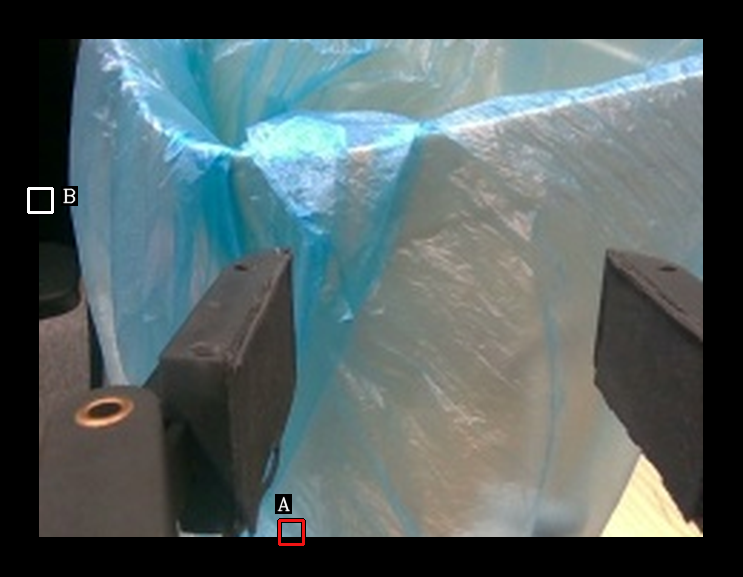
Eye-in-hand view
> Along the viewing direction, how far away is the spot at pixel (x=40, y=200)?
Estimated at 1.265 metres.
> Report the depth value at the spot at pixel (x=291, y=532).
Roughly 0.136 metres from the viewpoint.
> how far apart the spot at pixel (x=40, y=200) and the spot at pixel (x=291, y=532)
Roughly 1.323 metres in a straight line.
